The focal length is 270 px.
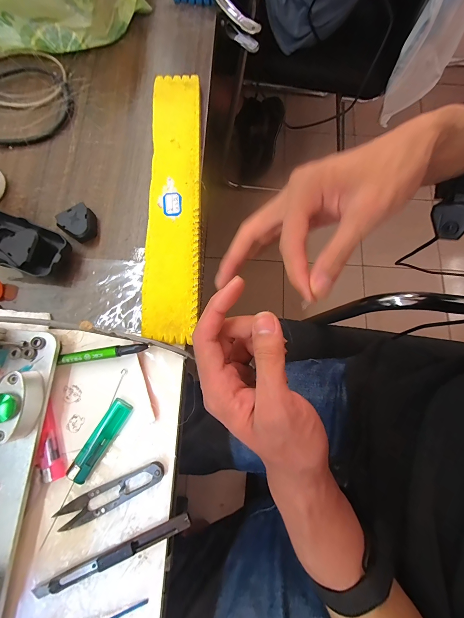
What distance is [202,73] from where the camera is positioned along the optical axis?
0.36 m

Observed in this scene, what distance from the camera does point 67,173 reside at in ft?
1.08

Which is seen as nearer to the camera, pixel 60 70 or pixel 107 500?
pixel 107 500

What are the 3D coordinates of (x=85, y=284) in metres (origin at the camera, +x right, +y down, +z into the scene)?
(-0.164, -0.027, 0.300)

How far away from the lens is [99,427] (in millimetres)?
259

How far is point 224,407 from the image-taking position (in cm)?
16.7

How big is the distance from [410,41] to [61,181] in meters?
0.73

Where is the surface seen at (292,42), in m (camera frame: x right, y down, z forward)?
(0.142, -0.630, 0.631)

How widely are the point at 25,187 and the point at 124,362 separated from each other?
252 millimetres

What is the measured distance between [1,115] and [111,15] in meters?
0.20

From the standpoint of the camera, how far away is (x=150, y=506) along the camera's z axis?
0.825 feet

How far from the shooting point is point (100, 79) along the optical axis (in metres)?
0.35

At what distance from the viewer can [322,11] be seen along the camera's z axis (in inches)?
23.57

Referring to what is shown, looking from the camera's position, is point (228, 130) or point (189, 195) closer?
point (189, 195)

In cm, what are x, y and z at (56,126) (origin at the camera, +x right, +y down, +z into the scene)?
(-21.9, -22.8, 33.4)

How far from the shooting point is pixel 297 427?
0.15 meters

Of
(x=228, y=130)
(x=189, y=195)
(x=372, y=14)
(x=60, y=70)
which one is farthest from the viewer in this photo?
(x=228, y=130)

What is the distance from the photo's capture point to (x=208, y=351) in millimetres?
170

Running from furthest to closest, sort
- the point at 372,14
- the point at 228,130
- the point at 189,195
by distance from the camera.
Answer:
the point at 228,130 → the point at 372,14 → the point at 189,195

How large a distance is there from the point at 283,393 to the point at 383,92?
0.90 m

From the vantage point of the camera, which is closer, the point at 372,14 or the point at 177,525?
the point at 177,525

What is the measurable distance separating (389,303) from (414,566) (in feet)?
0.91

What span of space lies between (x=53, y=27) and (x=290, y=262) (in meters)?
0.46
